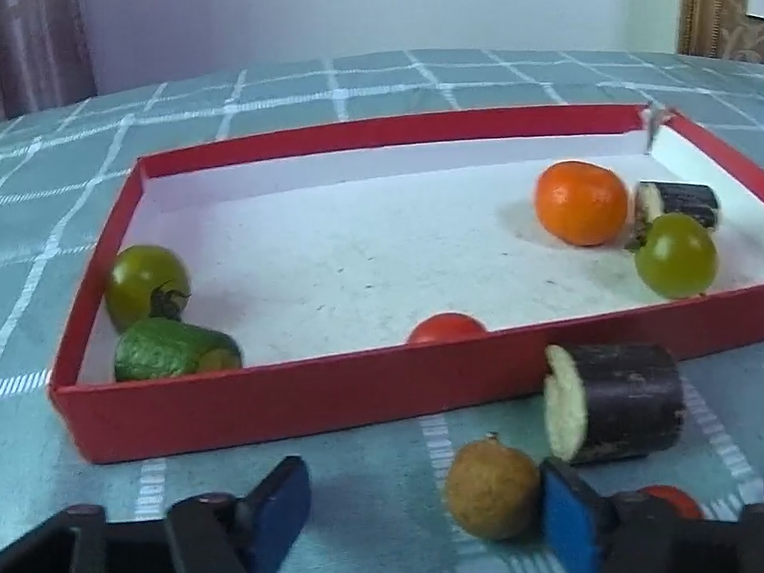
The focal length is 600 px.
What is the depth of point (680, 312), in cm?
18.3
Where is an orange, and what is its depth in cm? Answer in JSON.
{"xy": [582, 202], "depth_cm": 25.8}
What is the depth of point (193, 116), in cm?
45.0
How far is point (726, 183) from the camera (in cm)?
30.4
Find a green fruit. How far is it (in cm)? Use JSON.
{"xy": [676, 260], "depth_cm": 22.5}
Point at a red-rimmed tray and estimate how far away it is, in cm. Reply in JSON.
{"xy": [319, 243], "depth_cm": 27.4}
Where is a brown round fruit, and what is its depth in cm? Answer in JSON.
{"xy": [492, 482], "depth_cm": 14.0}
